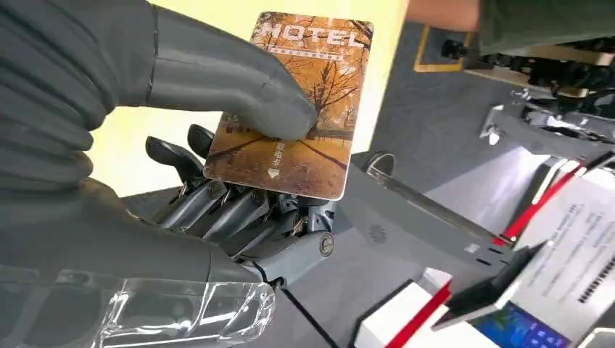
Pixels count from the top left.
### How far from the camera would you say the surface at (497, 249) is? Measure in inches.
Around 46.0 in.

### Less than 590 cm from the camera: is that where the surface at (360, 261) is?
Yep.

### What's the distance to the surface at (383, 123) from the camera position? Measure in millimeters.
Around 1921 mm.

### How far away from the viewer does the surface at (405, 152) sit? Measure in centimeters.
Around 228.6 cm.

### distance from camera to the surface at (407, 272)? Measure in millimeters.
Around 3626 mm.

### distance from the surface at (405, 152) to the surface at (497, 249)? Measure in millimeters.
Around 1205 mm.

